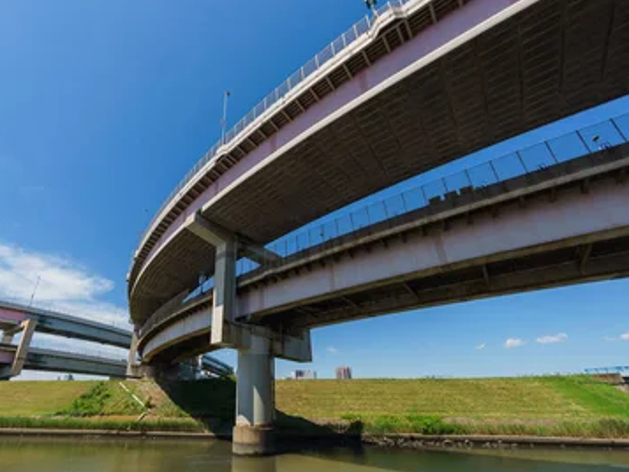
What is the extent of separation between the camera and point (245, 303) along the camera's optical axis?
71.3 feet

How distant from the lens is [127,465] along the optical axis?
14.8m

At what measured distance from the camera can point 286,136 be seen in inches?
654

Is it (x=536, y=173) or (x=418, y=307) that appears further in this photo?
(x=418, y=307)

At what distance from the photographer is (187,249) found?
2466 cm

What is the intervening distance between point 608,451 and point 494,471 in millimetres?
11126

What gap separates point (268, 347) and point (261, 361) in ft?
3.74

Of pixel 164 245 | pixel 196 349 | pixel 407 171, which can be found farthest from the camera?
pixel 196 349

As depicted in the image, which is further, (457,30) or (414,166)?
(414,166)

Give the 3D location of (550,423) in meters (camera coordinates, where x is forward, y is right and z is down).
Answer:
(26.38, 14.96, 12.45)

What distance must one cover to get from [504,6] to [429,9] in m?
2.16

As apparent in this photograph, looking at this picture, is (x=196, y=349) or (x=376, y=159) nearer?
(x=376, y=159)

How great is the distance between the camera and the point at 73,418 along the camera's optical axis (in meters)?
25.4

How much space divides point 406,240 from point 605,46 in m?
8.61

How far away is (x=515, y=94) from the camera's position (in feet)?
48.5

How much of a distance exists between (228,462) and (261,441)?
255 centimetres

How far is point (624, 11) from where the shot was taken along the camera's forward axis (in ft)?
40.0

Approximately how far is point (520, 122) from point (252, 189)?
38.7ft

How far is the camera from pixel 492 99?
1487 cm

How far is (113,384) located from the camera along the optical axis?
34.0 m

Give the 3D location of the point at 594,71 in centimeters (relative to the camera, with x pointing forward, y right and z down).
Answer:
(1418, 903, -545)

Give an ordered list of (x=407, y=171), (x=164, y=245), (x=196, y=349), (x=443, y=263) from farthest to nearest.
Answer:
(x=196, y=349) > (x=164, y=245) > (x=407, y=171) > (x=443, y=263)

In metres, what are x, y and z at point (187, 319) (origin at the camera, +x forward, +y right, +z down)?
(25.90, -9.87, 6.38)
